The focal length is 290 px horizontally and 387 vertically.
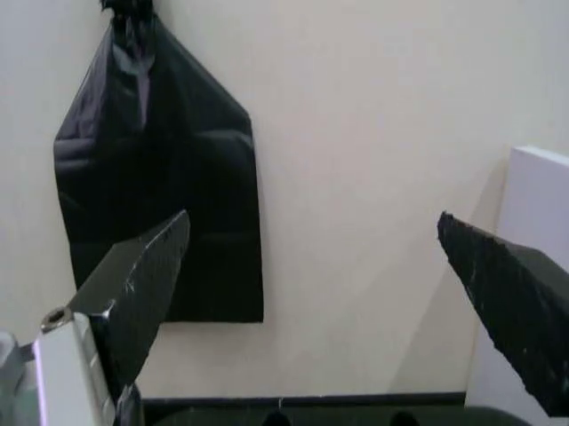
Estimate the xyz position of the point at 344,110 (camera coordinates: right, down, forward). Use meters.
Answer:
(0.094, -0.112, 0.418)

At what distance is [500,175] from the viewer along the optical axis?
1.430 feet

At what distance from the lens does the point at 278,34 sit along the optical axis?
0.394 meters

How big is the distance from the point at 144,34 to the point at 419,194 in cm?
43.2

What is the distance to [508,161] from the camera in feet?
1.412

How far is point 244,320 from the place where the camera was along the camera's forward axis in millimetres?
469

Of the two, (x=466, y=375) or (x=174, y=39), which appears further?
(x=466, y=375)

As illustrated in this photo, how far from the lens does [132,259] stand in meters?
0.086

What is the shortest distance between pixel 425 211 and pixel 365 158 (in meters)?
0.119

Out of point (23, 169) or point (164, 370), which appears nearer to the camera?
point (23, 169)

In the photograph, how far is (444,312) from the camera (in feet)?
1.642

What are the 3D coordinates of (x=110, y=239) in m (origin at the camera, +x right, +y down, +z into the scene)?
(-0.268, 0.031, 0.455)

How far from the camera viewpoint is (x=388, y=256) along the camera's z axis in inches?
18.72

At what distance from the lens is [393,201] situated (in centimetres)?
45.1

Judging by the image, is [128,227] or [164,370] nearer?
[128,227]

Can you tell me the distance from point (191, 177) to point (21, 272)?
1.142 ft

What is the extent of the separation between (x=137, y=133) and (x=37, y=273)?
287mm

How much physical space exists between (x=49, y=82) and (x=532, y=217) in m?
0.692

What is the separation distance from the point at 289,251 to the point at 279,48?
23.3cm

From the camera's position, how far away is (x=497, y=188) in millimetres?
441

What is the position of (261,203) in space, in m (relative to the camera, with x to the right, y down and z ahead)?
(-0.029, -0.011, 0.459)
